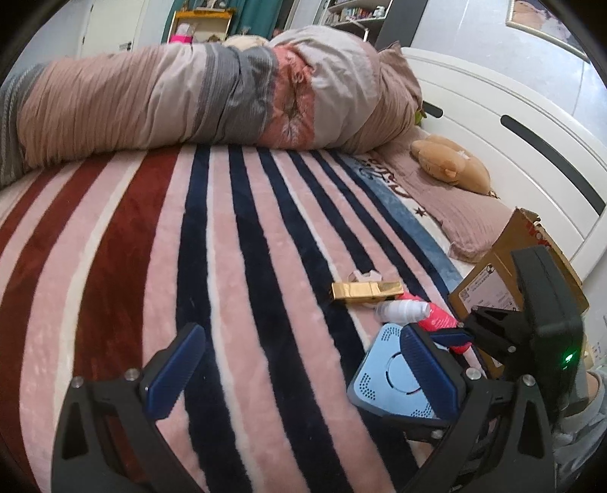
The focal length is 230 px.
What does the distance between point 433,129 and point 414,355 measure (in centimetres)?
112.5

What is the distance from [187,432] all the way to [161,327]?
0.091 metres

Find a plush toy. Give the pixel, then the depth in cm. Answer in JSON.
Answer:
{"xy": [452, 163], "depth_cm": 44.9}

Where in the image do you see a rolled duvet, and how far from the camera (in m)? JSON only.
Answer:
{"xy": [209, 95], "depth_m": 0.331}

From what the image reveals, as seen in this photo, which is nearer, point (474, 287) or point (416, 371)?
point (416, 371)

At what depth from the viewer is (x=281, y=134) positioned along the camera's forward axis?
0.472 meters

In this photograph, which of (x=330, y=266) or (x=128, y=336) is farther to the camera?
(x=330, y=266)

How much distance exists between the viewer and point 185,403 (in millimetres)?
129

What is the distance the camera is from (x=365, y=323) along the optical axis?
0.766 ft

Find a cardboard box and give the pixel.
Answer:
[505, 273]

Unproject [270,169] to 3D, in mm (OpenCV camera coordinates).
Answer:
(-64, -169, 429)

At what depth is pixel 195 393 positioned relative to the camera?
13.8cm

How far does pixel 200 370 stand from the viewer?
153mm

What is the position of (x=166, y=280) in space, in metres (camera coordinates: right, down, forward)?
(-0.133, 0.024, 0.198)

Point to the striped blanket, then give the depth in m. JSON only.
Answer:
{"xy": [228, 266], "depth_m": 0.236}

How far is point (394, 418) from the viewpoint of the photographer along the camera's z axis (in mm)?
128

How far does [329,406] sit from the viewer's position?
0.161m

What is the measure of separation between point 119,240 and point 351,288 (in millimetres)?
268

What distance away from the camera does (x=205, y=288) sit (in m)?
0.208

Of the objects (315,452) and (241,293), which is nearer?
(315,452)

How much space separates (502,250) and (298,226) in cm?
27.5
